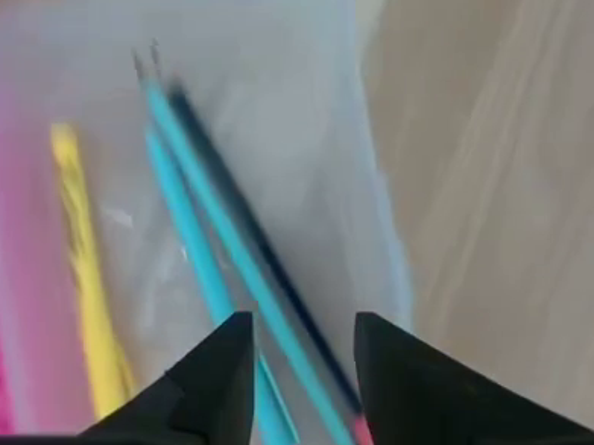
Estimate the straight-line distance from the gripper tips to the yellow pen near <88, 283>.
0.103 meters
